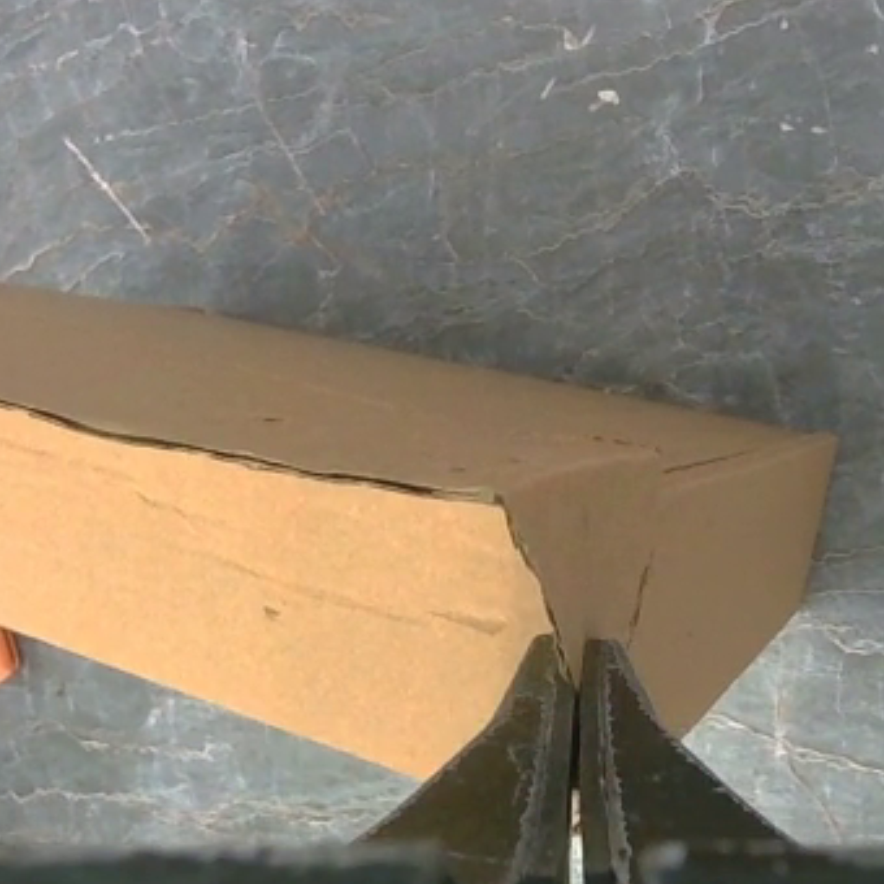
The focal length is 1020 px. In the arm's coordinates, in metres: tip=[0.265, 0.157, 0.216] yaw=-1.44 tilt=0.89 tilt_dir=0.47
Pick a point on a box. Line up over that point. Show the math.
Box: at (323, 536)
Spot straight below the gripper: (783, 568)
Offset right in the image ≈ -0.049 m
Offset up in the image ≈ 0.016 m
Image right, in the arm's axes = (cos(yaw), sin(yaw)) = (cos(-1.44), sin(-1.44)) = (0.130, -0.991)
Image up, in the arm's axes = (-sin(yaw), cos(yaw)) = (0.991, 0.130)
Move = offset right × image right + offset up × image up = -0.049 × (0.130, -0.991) + 0.016 × (0.991, 0.130) = (0.009, 0.051) m
New position = tip + move = (0.265, 0.157) + (0.009, 0.051) = (0.274, 0.208) m
Length of the move = √(0.009² + 0.051²) = 0.052 m
Lined up to begin with (within 0.02 m)? 0.052 ≥ 0.02, so no
